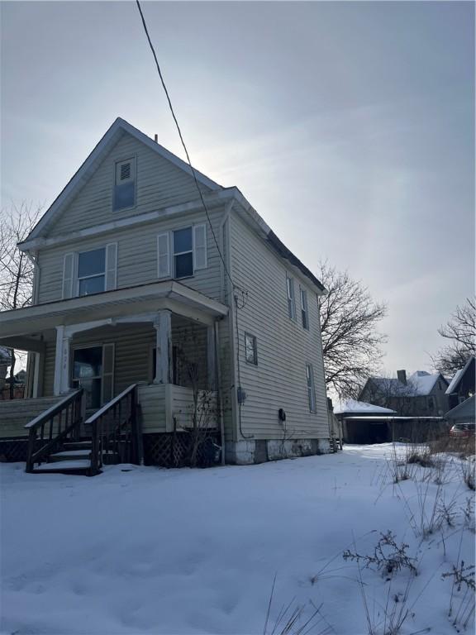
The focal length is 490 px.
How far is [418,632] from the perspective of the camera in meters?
3.24

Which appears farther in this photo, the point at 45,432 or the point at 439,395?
the point at 439,395

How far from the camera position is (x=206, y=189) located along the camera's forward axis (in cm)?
1286

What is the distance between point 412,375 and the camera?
2510 inches

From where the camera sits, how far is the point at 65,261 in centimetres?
1451

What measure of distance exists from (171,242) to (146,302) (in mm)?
3397

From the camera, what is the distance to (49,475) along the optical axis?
8.22 m

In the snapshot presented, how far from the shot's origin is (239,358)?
11.7 meters

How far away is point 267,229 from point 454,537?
10.8m

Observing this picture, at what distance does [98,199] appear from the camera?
48.1 ft

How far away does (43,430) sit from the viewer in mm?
9516

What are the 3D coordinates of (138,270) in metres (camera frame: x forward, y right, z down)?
(13.41, -2.74, -1.29)

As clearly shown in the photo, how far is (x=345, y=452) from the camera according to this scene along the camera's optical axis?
1817cm

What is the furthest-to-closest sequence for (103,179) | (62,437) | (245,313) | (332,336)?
(332,336), (103,179), (245,313), (62,437)

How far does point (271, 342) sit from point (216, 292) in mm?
2897

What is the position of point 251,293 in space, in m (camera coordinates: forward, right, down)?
(13.10, 0.37, -0.63)

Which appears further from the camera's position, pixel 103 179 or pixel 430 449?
pixel 103 179

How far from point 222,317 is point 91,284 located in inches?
184

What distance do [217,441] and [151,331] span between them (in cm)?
357

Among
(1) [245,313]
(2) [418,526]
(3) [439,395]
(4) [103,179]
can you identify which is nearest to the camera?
(2) [418,526]

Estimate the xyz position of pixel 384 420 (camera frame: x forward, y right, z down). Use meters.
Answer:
(35.47, 10.69, 7.50)

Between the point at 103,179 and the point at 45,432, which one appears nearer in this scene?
the point at 45,432

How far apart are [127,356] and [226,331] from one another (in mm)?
3187
